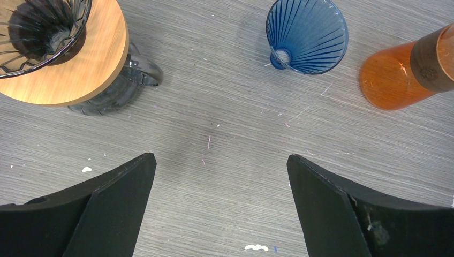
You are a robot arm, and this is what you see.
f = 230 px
Measured against the claw, the orange carafe lies right.
Relative to the camera, the orange carafe sits at a depth of 27.4 cm.
